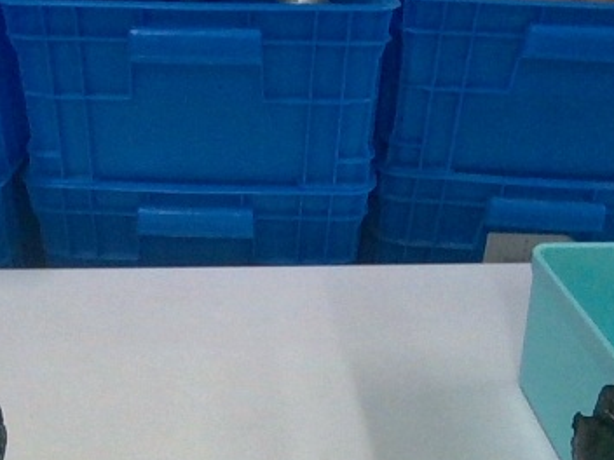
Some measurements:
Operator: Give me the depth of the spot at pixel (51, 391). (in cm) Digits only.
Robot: 45
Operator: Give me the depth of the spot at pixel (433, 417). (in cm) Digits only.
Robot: 45
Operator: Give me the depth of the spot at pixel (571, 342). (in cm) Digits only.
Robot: 40
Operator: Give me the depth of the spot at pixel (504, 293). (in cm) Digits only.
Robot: 58
